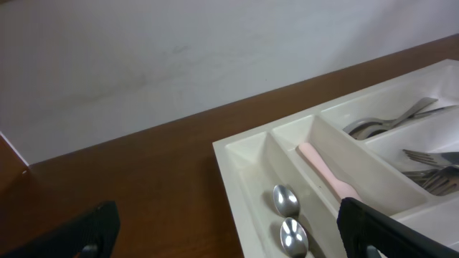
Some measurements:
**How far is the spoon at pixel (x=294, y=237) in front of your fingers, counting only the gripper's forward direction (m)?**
0.089 meters

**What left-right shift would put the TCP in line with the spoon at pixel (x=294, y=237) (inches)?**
right 2.5 inches

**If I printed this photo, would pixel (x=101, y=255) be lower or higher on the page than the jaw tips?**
lower

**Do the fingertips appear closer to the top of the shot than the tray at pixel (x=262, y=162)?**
no

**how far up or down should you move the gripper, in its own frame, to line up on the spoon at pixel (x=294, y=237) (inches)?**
down 5.0 inches

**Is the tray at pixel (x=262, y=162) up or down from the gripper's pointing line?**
down

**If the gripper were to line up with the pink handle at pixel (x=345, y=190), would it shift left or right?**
right

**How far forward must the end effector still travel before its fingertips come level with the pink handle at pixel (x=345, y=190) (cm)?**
15.4 centimeters

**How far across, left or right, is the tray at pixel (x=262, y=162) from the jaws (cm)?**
right 5.1 centimeters

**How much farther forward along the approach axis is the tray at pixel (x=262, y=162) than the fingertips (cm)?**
24.1 centimeters

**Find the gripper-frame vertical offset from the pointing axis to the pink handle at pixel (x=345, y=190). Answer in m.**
down 0.121 meters

